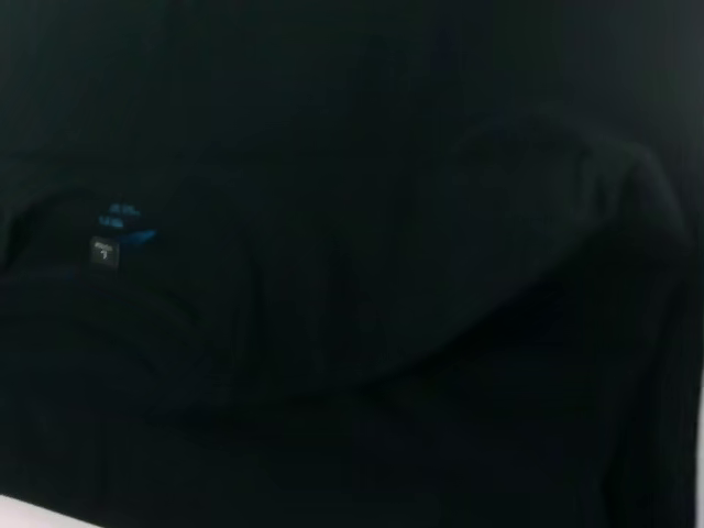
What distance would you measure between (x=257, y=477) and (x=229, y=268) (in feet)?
0.31

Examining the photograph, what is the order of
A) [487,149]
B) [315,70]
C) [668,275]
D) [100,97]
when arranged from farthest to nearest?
[100,97]
[315,70]
[487,149]
[668,275]

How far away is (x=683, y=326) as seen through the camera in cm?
22.4

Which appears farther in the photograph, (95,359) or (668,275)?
(95,359)

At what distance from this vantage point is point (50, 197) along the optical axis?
0.37 meters

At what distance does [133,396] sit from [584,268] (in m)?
0.20

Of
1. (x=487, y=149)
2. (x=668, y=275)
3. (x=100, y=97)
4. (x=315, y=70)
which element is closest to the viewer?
(x=668, y=275)

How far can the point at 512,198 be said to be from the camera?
0.871 feet

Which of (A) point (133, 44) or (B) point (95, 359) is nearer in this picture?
(B) point (95, 359)

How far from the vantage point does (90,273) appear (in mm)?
340

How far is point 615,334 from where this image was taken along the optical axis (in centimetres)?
23.1

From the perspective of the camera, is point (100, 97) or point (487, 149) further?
point (100, 97)

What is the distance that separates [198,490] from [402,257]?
12.5 centimetres

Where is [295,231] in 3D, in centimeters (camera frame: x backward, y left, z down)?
(-30.0, 2.8, -1.6)

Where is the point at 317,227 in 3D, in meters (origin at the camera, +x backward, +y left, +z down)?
(-0.297, 0.018, -0.017)

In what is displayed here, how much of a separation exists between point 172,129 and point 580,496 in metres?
0.27

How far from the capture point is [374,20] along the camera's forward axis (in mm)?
329

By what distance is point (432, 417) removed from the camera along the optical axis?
0.24m

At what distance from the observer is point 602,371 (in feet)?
0.75

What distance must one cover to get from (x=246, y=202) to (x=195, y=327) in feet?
0.21

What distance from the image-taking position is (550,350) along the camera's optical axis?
23.7cm

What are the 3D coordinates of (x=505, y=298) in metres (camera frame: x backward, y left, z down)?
(-0.251, -0.055, 0.012)
